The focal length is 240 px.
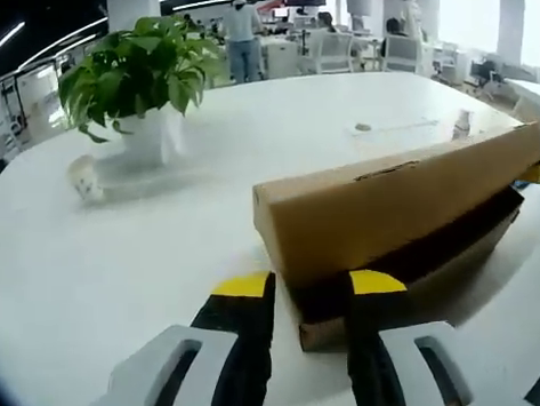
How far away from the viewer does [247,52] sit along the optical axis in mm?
2335

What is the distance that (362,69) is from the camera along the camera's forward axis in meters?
3.313

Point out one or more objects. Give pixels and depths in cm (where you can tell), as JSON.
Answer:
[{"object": "white table", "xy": [98, 267]}, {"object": "potted plant", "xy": [130, 89], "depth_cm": 34.1}, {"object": "shoe box", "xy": [406, 244]}]

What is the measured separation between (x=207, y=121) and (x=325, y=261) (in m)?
0.623

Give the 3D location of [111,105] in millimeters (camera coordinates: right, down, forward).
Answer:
(-294, -157, 342)

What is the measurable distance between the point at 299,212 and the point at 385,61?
126.42 inches

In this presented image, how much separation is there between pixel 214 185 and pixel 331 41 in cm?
279.5

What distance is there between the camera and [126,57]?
30.9cm

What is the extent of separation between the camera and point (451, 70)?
122.48 inches

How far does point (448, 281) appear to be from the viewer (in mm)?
216

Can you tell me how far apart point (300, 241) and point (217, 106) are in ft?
2.392

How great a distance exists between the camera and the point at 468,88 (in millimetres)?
2966

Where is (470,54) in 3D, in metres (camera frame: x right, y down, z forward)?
(3.778, -2.692, 2.714)

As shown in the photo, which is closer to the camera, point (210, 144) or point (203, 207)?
point (203, 207)

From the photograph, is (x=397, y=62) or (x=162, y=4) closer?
(x=397, y=62)

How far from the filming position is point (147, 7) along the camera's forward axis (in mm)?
3264

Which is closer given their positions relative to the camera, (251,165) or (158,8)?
(251,165)

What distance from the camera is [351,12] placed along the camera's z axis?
8.554ft
